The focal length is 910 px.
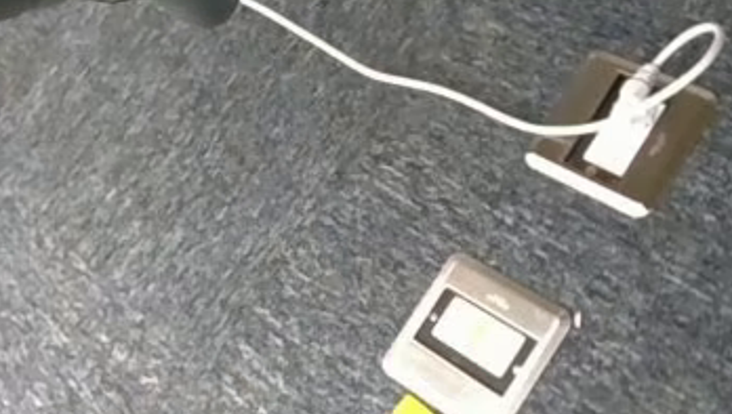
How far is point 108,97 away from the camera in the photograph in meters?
0.967

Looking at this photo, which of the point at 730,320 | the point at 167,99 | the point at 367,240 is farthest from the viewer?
the point at 167,99

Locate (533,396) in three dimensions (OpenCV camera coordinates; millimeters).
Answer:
(120, 137, 673)

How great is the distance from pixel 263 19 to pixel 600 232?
41.8 cm

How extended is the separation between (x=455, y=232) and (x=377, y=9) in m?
0.256

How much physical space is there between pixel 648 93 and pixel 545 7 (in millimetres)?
133

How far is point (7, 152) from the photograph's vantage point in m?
0.992

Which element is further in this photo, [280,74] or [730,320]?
[280,74]

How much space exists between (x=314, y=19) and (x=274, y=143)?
0.141m

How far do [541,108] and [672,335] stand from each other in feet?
0.714

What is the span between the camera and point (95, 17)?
3.358 feet

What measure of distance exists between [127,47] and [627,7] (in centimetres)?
52.9

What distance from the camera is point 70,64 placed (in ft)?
3.321

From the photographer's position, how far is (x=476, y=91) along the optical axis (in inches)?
31.54

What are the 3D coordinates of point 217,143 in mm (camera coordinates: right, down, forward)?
(-146, -62, 881)

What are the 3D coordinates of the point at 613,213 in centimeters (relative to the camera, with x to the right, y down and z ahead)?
(18.9, 0.4, 71.2)

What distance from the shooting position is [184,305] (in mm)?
817

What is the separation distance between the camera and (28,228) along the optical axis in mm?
929

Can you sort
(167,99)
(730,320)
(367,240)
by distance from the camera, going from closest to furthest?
(730,320), (367,240), (167,99)

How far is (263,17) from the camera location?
92.9cm

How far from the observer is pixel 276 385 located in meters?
0.750

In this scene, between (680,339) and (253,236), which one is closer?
(680,339)

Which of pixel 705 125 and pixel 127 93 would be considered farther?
pixel 127 93
